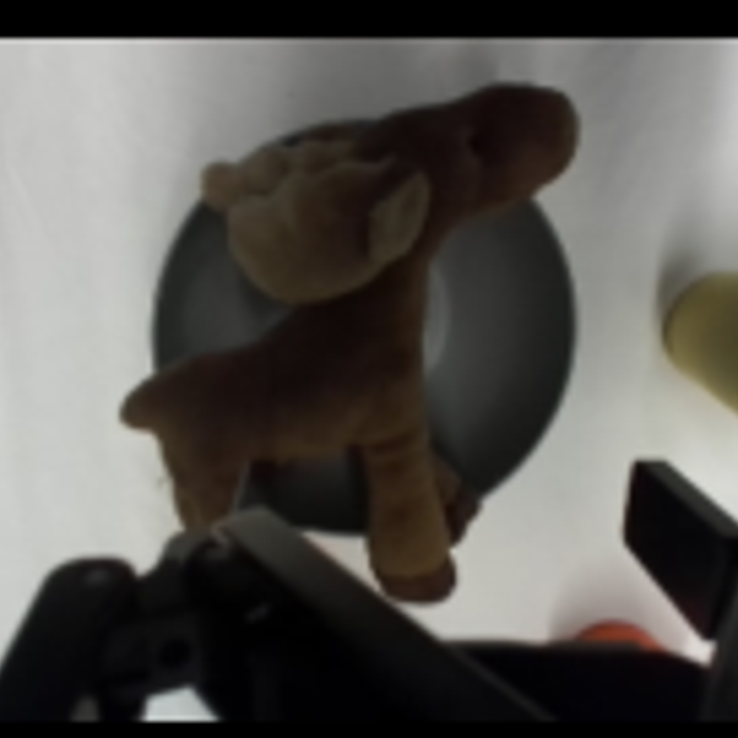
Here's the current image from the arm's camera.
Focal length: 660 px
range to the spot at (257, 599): 9.7cm
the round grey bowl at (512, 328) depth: 30.3cm
